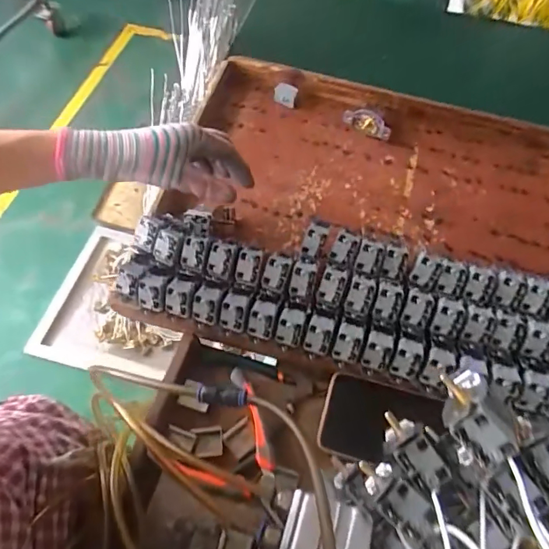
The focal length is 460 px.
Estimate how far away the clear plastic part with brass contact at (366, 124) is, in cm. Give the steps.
Opposite edges: (345, 111), (390, 136)
Physical size ≈ 6.9 cm
Apparent size = sqrt((390 - 345)^2 + (136 - 111)^2) = 51 px
Distance from the camera = focal length * physical size / apparent size = 460 * 6.9 / 51 = 62.2 cm
